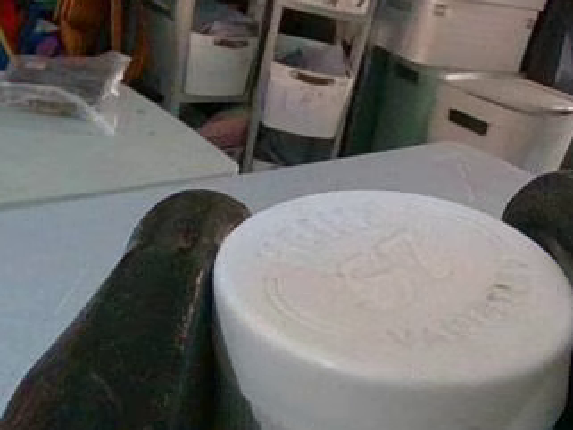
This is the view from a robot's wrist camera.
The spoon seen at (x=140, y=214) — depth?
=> Not in this picture
